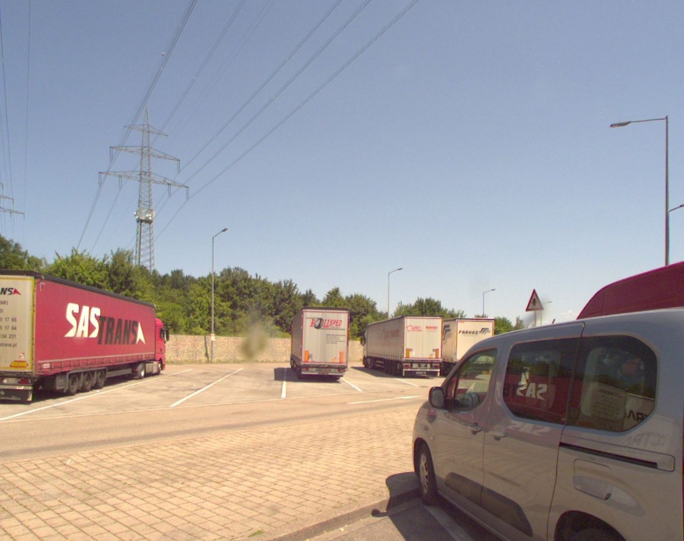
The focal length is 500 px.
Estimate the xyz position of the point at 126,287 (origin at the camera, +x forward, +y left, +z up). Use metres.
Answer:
(44.05, 19.99, -1.38)

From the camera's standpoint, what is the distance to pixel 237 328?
52.8 m

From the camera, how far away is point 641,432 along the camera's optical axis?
94.4 inches

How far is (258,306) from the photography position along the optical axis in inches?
2262

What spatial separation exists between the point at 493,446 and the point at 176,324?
155 ft

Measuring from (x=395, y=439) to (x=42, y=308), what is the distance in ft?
39.4

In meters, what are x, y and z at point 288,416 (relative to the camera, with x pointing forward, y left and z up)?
(11.92, 1.37, -3.55)

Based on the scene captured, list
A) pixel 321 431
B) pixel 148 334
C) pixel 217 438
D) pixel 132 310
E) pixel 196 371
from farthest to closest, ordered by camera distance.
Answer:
pixel 196 371 → pixel 148 334 → pixel 132 310 → pixel 321 431 → pixel 217 438

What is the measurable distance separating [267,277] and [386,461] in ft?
176

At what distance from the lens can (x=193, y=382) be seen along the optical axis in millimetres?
23829

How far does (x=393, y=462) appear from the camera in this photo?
656 centimetres

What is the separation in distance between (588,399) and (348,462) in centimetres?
425

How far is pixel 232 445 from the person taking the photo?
718 centimetres

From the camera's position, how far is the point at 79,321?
17.1m

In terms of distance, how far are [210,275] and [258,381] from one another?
107 feet

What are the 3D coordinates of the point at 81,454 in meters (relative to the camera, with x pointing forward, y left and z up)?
(6.20, 3.61, -2.46)

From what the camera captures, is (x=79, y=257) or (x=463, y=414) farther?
(x=79, y=257)

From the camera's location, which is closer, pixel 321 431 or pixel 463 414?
pixel 463 414

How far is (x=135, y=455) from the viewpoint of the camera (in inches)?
252

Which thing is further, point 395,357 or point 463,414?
point 395,357

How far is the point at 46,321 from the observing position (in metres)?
14.5

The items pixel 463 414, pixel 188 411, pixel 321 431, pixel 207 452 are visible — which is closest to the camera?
pixel 463 414

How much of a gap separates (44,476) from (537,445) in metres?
5.13
